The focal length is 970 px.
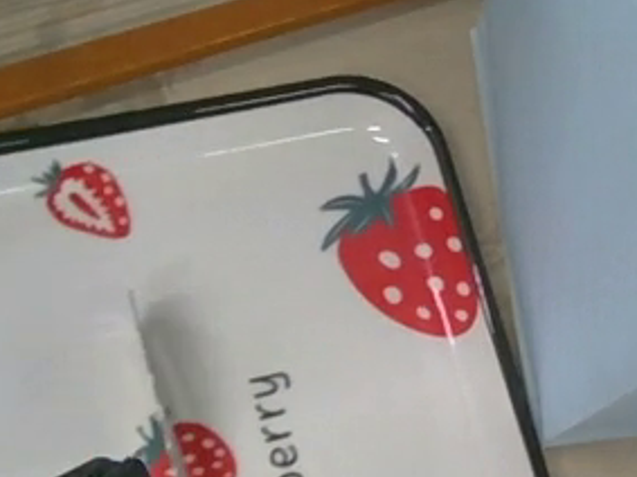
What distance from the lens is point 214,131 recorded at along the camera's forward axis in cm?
45.5

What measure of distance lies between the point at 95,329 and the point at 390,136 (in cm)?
15.6

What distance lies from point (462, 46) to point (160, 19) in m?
0.143

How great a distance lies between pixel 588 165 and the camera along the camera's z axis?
1.084ft

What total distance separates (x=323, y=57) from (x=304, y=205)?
76 millimetres

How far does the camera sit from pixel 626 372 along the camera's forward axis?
311 millimetres

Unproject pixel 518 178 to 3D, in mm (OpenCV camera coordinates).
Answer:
(87, -26, 411)

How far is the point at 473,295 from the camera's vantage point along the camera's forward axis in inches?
17.05

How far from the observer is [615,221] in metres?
0.311

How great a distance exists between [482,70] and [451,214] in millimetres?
74

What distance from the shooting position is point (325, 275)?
436 millimetres

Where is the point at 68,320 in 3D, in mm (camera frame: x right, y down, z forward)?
(-102, 35, 425)

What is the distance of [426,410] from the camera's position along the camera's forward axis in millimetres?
417

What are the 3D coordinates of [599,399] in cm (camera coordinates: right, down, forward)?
(10.2, 5.8, 33.7)

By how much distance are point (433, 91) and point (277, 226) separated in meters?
0.102

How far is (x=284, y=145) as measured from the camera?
0.456m

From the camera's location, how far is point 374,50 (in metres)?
0.476

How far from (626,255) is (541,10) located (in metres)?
0.113
